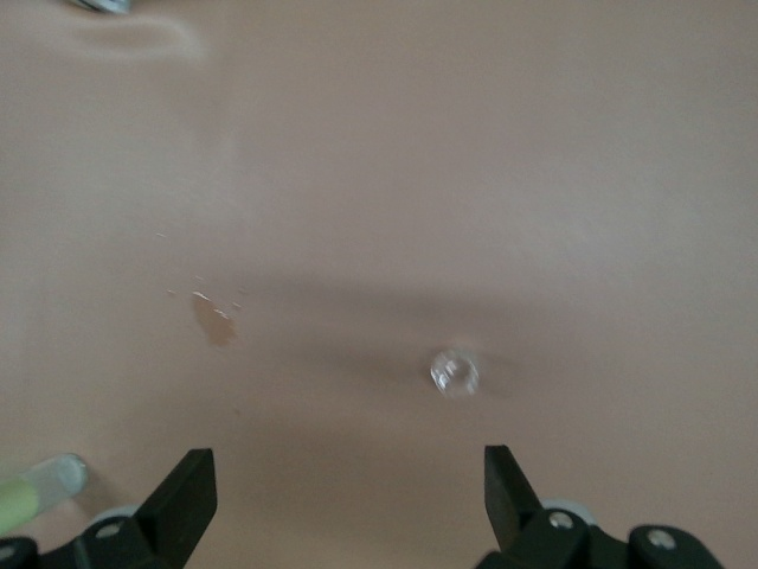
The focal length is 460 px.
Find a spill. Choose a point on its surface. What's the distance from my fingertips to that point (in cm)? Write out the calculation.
Where the fingertips would meet: pixel (351, 453), depth ~ 16.4 cm
Spill: pixel (214, 320), depth ~ 67.4 cm
Forward = object depth - fingertip depth = 67.4 - 16.4 = 51.0 cm
Right of the fingertips ~ -23.5 cm
Down from the fingertips ~ -0.9 cm
Total distance = sqrt(forward**2 + right**2 + down**2) = sqrt(51.0**2 + (-23.5)**2 + (-0.9)**2) = 56.2 cm
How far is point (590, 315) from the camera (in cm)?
53.3
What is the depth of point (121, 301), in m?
0.719
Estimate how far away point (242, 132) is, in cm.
63.9
